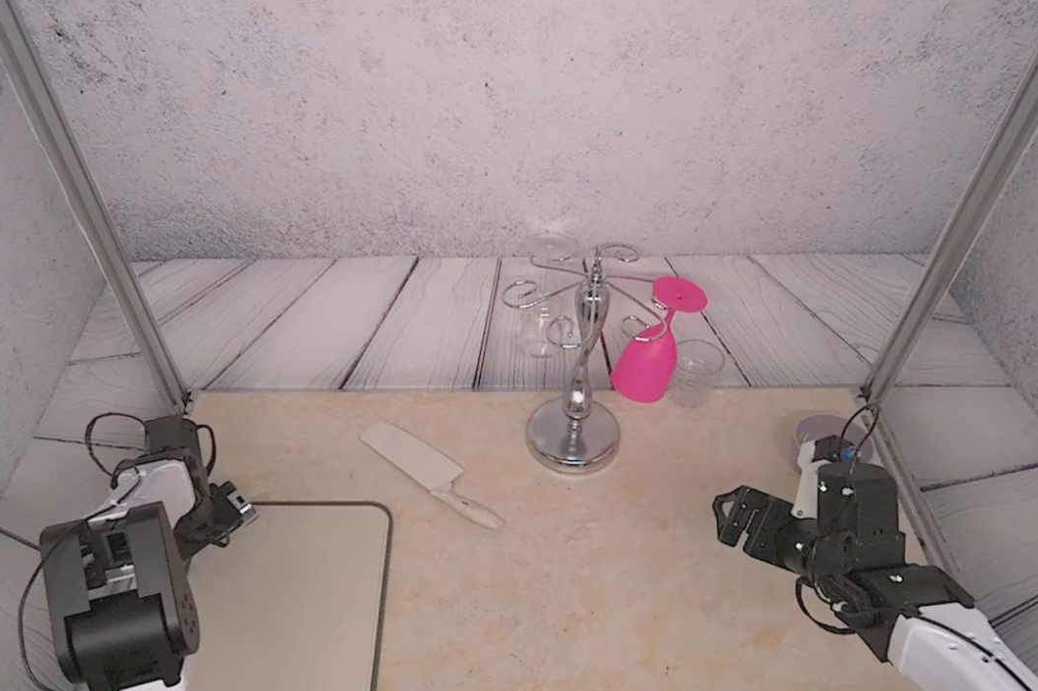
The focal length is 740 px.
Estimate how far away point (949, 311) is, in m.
1.082
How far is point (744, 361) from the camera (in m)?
1.237
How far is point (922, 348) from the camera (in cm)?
116.1
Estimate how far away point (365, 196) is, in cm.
100.9
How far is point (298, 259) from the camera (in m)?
1.088
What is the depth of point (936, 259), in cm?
106.6
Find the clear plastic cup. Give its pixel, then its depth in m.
(698, 361), 1.221 m
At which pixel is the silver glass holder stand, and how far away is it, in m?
(575, 436), 1.165 m
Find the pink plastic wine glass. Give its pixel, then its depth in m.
(643, 370), 1.051 m
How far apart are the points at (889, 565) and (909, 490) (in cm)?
59.7
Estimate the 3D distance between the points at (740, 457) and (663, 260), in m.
0.328
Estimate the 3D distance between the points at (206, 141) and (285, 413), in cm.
43.6
